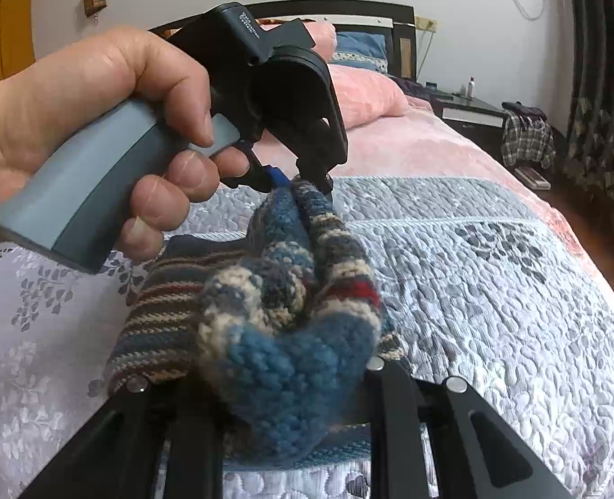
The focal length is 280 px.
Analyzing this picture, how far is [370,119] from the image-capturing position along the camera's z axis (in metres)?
0.771

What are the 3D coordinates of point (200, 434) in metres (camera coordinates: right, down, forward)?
(-0.026, 0.046, 0.054)

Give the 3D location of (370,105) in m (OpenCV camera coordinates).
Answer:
(0.190, -0.422, 0.724)

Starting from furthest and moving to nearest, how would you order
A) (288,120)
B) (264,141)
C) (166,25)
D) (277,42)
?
(166,25) → (264,141) → (288,120) → (277,42)

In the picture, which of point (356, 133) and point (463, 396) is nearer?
point (463, 396)

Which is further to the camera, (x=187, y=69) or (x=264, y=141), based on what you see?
(x=264, y=141)

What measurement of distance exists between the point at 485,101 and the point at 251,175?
79.57 inches

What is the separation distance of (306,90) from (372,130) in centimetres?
72.8

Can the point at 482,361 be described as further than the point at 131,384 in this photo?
Yes

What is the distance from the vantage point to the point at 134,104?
7.5cm

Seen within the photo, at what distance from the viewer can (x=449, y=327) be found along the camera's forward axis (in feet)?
0.883

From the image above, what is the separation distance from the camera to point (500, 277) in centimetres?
31.6

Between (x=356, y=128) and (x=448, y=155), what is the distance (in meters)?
0.293

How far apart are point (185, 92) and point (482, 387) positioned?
317 millimetres

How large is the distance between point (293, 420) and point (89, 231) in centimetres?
8.0

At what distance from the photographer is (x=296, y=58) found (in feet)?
0.351

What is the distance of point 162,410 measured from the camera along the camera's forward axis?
0.211ft

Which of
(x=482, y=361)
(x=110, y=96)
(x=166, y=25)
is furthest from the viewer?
(x=166, y=25)

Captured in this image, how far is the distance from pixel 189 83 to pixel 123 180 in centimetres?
4.2

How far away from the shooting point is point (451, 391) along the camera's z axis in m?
0.066

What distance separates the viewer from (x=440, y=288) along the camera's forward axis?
30.9cm

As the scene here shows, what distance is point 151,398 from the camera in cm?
6.5

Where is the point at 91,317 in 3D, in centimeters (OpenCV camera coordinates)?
(-29.5, 9.5, 28.6)
